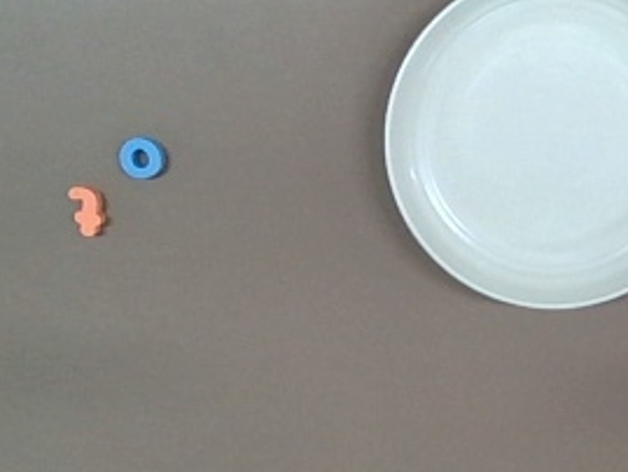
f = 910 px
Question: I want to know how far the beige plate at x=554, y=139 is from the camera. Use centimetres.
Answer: around 52.9 cm

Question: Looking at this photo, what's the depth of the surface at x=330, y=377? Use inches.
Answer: around 23.4 in

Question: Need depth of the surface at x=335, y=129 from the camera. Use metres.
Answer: around 0.558 m

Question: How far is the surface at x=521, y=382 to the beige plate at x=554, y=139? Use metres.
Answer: around 0.158 m

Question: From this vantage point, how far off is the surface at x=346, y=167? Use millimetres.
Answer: around 562 mm

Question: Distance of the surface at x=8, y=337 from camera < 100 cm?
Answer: yes

